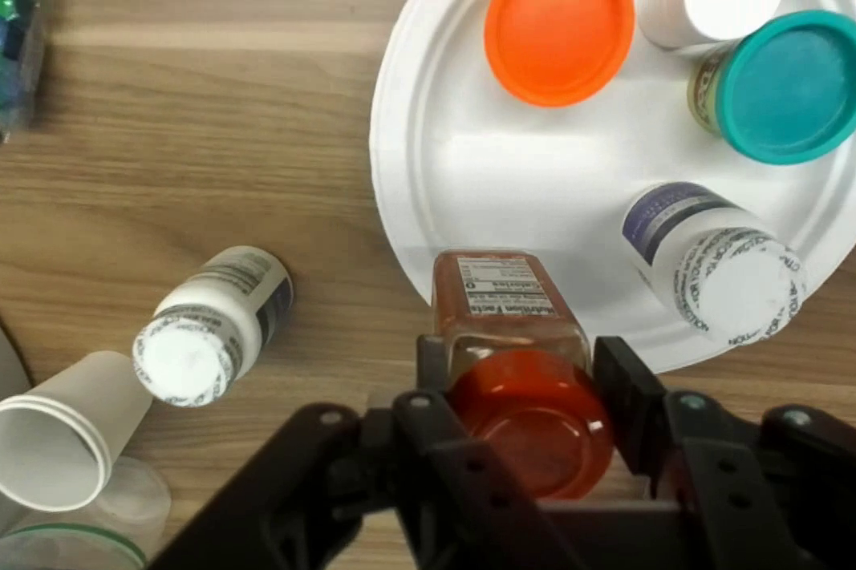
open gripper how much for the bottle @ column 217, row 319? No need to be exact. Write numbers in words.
Four centimetres
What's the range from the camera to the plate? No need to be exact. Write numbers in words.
Twenty-seven centimetres
